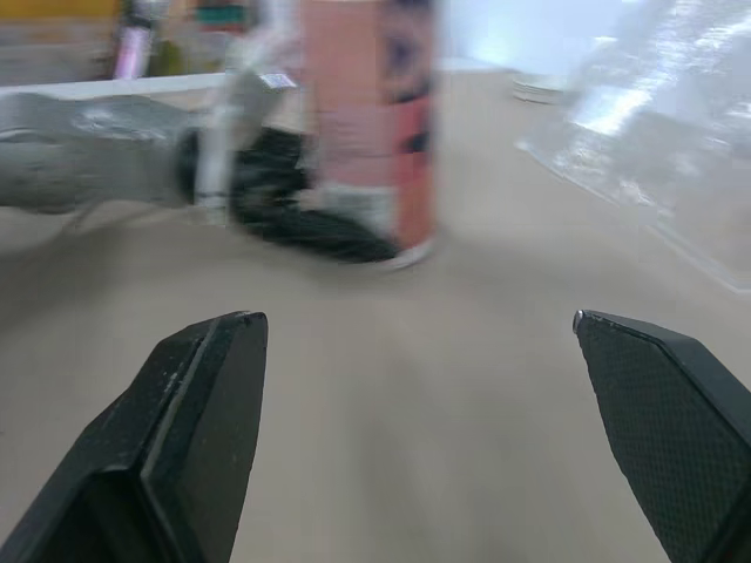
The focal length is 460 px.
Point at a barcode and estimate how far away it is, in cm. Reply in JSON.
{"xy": [369, 205], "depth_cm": 25.3}
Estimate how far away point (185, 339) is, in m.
0.075
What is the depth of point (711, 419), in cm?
6.1
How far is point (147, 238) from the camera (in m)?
0.279
